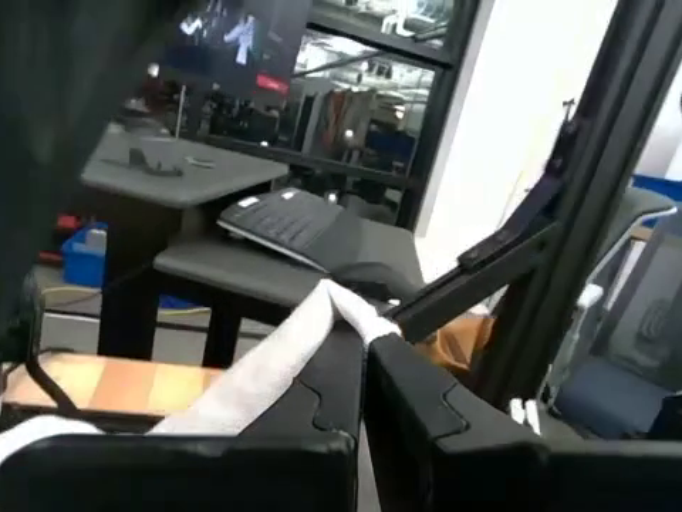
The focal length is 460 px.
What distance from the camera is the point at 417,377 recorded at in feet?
0.246

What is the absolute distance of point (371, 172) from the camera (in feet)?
10.789

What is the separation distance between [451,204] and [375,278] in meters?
2.706

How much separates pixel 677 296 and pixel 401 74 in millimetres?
2150

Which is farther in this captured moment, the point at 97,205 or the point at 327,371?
the point at 97,205

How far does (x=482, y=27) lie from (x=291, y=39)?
8.300ft

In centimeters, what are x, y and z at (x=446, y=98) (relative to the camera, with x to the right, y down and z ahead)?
(69.4, -104.2, 311.7)

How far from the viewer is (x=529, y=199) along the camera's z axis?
0.974ft

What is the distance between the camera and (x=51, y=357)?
15.76 inches

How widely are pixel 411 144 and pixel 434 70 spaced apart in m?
0.495

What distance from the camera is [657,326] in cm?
164.8

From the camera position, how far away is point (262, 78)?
33.62 inches

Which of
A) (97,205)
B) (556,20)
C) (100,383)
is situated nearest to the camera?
(100,383)

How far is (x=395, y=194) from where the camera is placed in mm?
3332

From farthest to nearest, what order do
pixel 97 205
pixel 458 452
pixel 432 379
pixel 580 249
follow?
pixel 97 205, pixel 580 249, pixel 432 379, pixel 458 452

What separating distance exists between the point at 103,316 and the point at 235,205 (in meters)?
0.251

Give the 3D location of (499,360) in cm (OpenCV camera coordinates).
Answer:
(10.7, 7.1, 31.9)

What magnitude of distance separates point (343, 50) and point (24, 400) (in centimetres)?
315.5

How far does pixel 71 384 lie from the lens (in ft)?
1.230

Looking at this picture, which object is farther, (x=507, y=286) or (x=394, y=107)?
(x=394, y=107)

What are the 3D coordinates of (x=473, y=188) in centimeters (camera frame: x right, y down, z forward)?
(86.9, -44.5, 311.5)

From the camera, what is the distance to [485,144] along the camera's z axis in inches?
120.20
